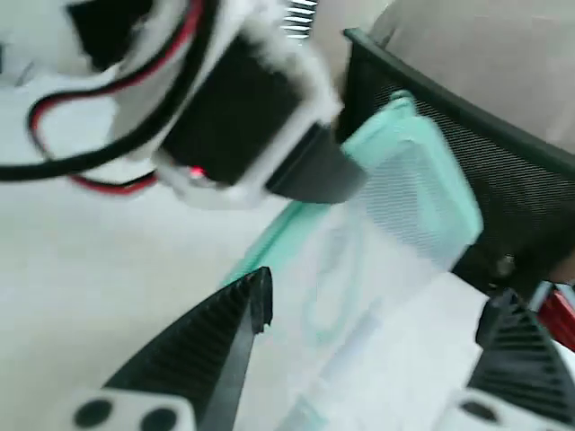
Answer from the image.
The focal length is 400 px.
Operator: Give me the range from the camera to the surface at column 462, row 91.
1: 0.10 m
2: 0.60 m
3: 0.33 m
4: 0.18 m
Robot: 2
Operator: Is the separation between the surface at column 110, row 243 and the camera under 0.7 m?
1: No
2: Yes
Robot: 2
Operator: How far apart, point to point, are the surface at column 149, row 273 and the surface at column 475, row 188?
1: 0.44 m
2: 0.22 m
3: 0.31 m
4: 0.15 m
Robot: 1
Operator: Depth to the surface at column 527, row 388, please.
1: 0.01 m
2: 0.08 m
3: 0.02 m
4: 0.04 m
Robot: 2
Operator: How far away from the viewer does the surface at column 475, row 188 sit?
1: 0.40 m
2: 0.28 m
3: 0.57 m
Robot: 3
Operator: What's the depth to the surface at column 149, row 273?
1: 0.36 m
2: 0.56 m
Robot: 1
